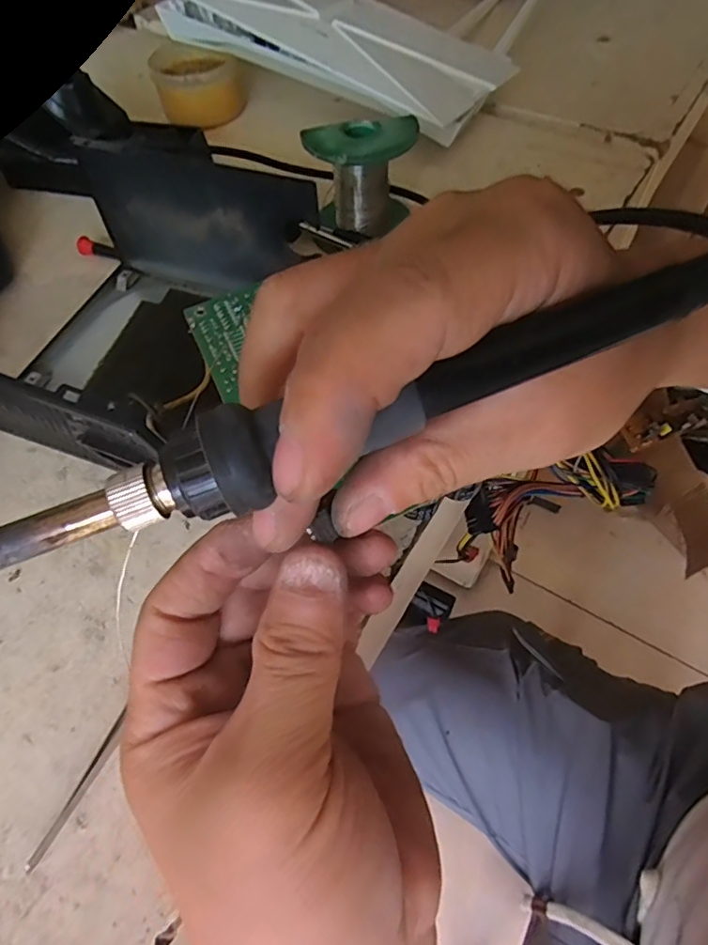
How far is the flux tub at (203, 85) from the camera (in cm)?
45.3
